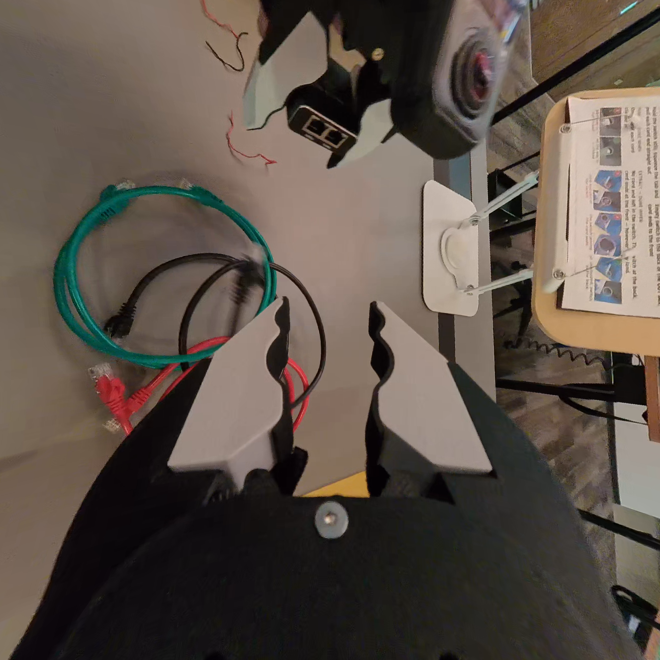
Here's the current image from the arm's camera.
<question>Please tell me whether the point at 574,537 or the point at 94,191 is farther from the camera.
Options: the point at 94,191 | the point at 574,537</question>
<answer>the point at 94,191</answer>
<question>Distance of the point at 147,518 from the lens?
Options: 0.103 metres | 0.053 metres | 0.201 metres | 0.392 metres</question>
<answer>0.053 metres</answer>
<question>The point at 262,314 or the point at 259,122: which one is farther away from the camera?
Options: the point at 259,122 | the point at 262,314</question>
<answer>the point at 259,122</answer>
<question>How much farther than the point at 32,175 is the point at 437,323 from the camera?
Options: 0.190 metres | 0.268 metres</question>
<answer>0.268 metres</answer>
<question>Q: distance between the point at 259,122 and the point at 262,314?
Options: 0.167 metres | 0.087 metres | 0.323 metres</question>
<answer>0.167 metres</answer>
